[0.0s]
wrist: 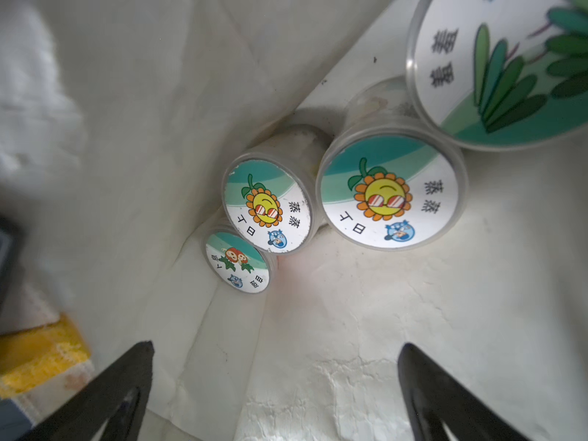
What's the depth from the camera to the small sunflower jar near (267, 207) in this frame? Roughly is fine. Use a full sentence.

From the viewpoint of this photo, the small sunflower jar near (267, 207) is 19 cm away.

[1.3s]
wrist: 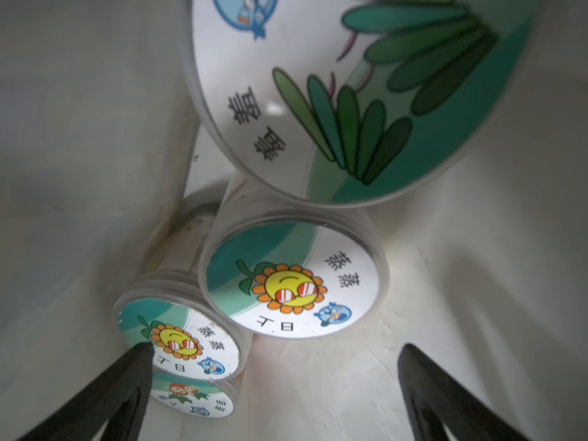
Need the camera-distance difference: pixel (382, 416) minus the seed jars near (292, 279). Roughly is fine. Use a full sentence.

Compared with the seed jars near (292, 279), pixel (382, 416) is farther from the lens by 4 cm.

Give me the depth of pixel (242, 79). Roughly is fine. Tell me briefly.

The image puts pixel (242, 79) at a depth of 6 cm.

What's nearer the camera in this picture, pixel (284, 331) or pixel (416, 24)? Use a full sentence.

Measured from the camera, the closer of pixel (284, 331) and pixel (416, 24) is pixel (416, 24).

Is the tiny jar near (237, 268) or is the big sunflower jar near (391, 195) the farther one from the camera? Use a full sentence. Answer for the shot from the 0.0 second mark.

Of the pair the tiny jar near (237, 268) and the big sunflower jar near (391, 195), the one farther out is the tiny jar.

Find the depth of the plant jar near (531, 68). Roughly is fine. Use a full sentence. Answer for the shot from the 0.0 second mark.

The distance from the camera to the plant jar near (531, 68) is 10 cm.

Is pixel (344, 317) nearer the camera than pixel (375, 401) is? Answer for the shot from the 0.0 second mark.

No.

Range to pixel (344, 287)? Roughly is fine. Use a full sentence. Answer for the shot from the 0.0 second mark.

From where the picture was taken, pixel (344, 287) is about 24 cm away.

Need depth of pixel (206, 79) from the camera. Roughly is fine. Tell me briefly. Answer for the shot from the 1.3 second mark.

The depth of pixel (206, 79) is 6 cm.

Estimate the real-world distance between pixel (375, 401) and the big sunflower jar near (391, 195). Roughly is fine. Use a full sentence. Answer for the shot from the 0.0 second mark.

Between pixel (375, 401) and the big sunflower jar near (391, 195), the distance is 13 cm.

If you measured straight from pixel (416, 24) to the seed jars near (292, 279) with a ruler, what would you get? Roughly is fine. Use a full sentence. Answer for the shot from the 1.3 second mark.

The vector from pixel (416, 24) to the seed jars near (292, 279) has a length of 8 cm.

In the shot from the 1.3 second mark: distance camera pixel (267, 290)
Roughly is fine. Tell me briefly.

The camera's distance to pixel (267, 290) comes out to 11 cm.

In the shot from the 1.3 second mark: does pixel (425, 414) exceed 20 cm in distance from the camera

No.

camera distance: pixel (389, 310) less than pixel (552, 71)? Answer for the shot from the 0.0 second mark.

No.

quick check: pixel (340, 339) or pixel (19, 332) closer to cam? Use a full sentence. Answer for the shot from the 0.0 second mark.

Comparing how far pixel (340, 339) and pixel (19, 332) are from the camera, the nearer is pixel (19, 332).

